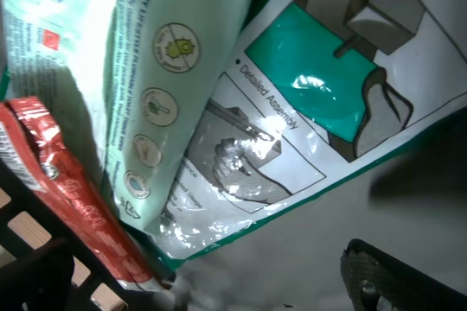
Query: Could you estimate how far the pale green pack at column 150, row 104 is from the camera? Tell me briefly.
Result: 0.087 m or so.
Query: I need to center on the red wrapper at column 55, row 186. Shift left or right? Tell me briefly.
Result: I'm going with left.
Query: Horizontal alignment with the pale green pack at column 150, row 104 requires moving which way, left or right? Tell me briefly.
Result: The answer is left.
Query: In the image from the wrist camera, what shift lines the gripper up on the teal-and-white pouch at column 306, row 112? Tell me briefly.
Result: Adjust 0.033 m right and 0.046 m up.
Query: My hand camera: how far up or down to the red wrapper at column 55, row 186 from my aim? Tell me briefly.
Result: 0.014 m up in the wrist view.
Query: Would the hand remain short of the teal-and-white pouch at column 306, row 112 following a 0.034 m forward move along its axis? Answer yes or no.
Result: No.
